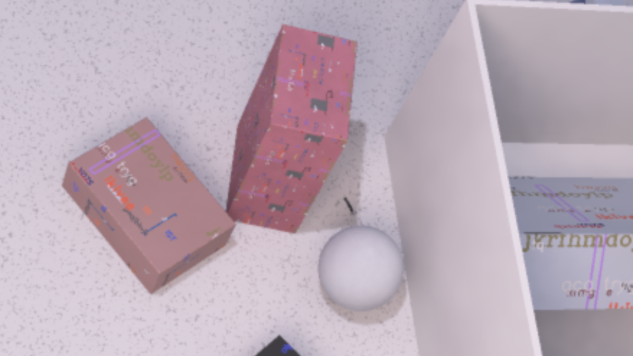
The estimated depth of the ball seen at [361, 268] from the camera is 4.4 feet.
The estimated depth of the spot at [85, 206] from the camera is 4.5 feet.
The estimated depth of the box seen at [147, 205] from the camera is 4.5 feet.
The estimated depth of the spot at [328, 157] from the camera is 4.3 feet.
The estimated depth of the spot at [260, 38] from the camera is 5.0 feet.
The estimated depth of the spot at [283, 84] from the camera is 4.3 feet.
